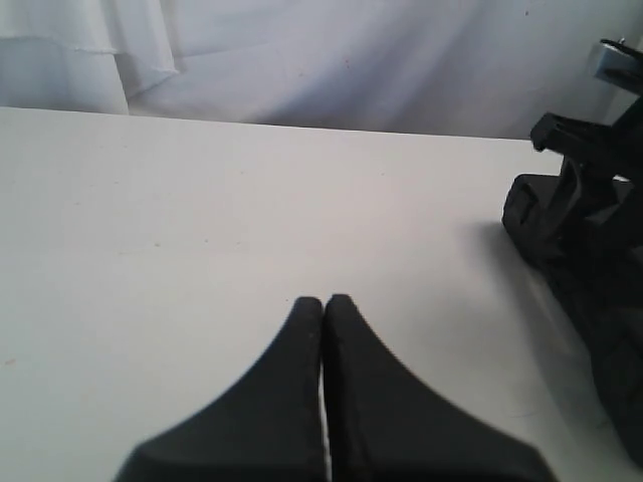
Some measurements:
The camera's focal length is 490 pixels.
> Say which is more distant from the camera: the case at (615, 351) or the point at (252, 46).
point at (252, 46)
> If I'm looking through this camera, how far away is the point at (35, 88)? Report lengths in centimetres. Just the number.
81.6
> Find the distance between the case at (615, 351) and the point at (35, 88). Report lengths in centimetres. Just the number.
87.3
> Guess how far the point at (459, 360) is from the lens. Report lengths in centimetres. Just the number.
35.0
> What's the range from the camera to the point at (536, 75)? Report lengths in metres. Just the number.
0.861
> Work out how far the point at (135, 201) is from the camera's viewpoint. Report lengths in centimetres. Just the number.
51.1
